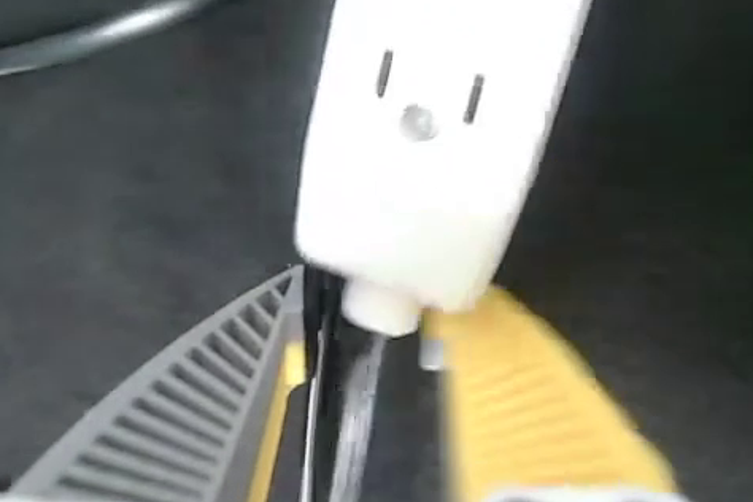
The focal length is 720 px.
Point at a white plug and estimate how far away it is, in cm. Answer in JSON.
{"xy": [459, 16], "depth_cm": 7.7}
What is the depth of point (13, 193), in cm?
13.0
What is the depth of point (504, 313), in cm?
10.3
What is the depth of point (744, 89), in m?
0.092
